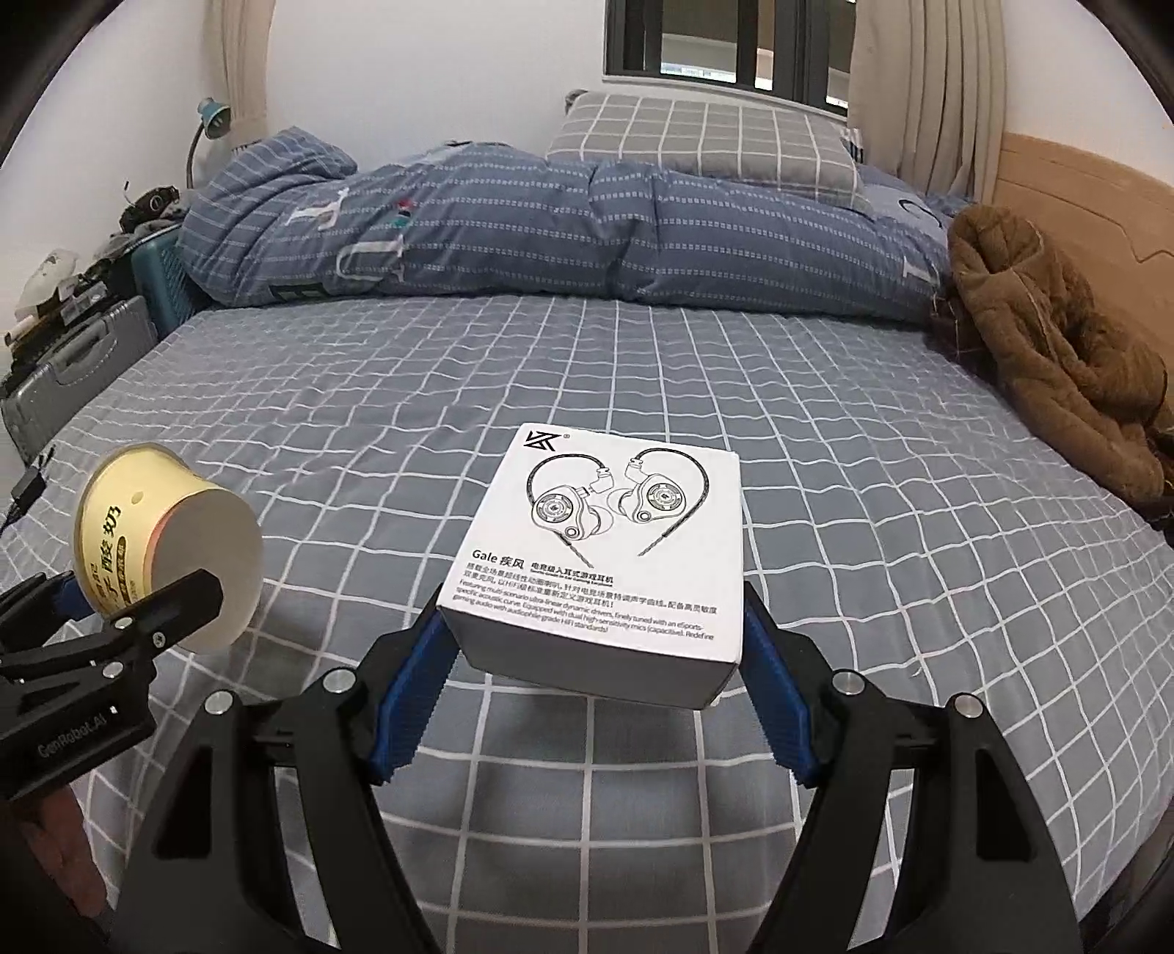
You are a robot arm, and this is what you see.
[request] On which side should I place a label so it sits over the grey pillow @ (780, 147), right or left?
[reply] right
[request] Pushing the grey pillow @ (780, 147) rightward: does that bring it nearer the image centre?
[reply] no
